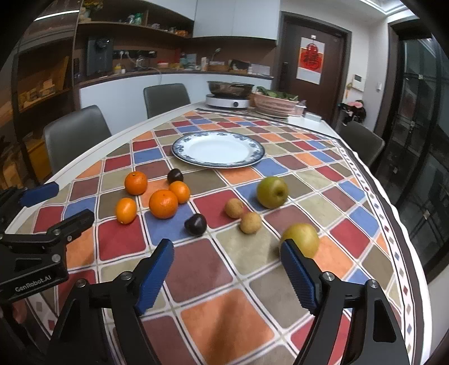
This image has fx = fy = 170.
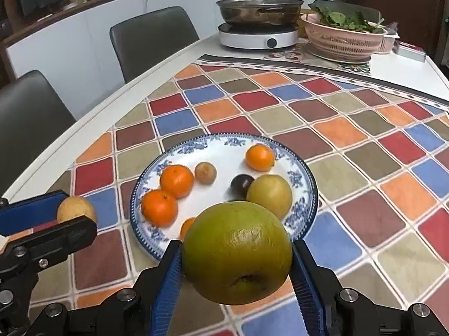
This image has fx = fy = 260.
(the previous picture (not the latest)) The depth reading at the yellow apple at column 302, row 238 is 6 inches.
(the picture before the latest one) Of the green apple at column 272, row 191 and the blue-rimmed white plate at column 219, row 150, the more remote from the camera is the blue-rimmed white plate.
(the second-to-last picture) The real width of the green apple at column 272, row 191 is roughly 2 inches.
